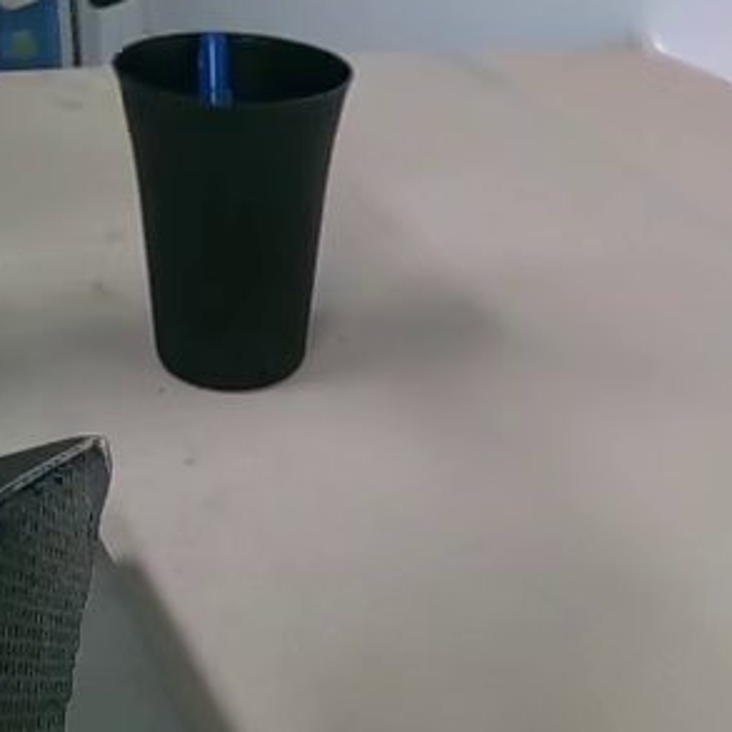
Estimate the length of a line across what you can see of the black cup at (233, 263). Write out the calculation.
Physical span ≈ 12.9 cm
Opposite edges: (233, 36), (233, 388)
Span in pixels = 388 - 36 = 352 px
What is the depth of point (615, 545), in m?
0.309
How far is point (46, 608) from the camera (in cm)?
8.5
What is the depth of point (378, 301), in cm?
43.4
